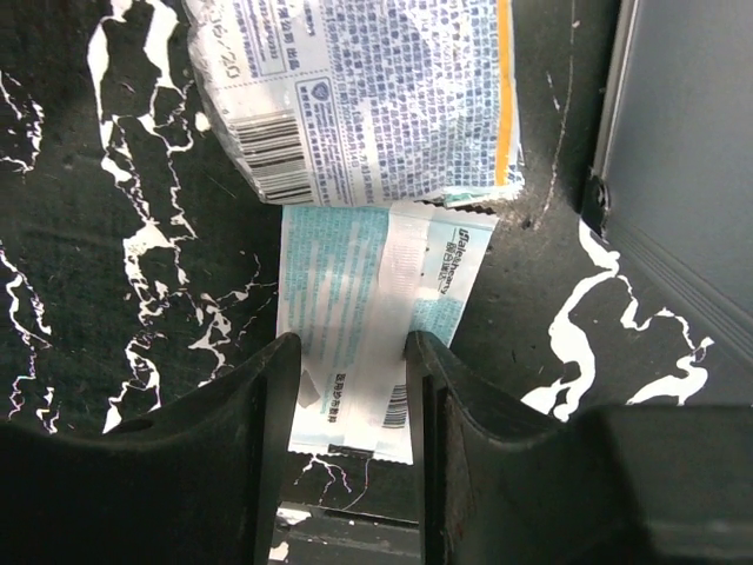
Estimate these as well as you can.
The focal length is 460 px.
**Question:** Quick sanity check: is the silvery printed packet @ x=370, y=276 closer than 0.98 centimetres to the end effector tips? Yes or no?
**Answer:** no

